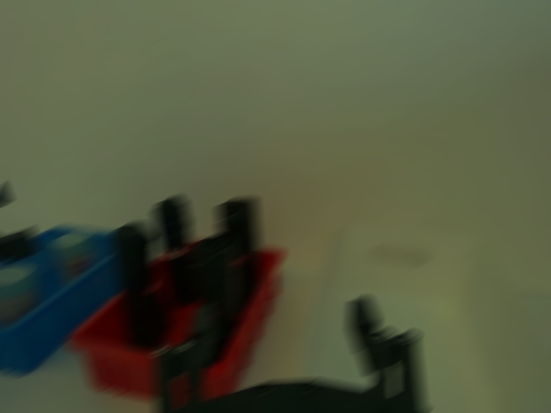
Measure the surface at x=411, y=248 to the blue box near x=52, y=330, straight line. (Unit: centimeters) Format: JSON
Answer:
{"answer_cm": 49}
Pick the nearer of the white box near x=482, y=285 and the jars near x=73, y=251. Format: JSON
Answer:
{"answer": "white box"}
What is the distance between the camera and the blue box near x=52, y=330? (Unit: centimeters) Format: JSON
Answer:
{"answer_cm": 42}
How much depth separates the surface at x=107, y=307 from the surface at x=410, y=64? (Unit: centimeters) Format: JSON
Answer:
{"answer_cm": 6}
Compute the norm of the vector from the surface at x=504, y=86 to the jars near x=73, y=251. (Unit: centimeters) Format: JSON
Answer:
{"answer_cm": 65}
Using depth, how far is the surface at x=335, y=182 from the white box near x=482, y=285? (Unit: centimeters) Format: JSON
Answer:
{"answer_cm": 25}
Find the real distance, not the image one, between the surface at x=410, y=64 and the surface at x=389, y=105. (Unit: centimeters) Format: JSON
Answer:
{"answer_cm": 6}
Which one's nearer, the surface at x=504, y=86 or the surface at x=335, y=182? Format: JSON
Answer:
{"answer": "surface at x=504, y=86"}
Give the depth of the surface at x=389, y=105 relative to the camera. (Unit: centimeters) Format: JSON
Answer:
{"answer_cm": 48}
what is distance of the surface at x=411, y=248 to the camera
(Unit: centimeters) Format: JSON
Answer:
{"answer_cm": 49}
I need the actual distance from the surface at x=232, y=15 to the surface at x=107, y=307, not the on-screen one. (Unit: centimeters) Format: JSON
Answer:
{"answer_cm": 44}
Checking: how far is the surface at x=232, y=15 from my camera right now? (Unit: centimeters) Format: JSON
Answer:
{"answer_cm": 50}
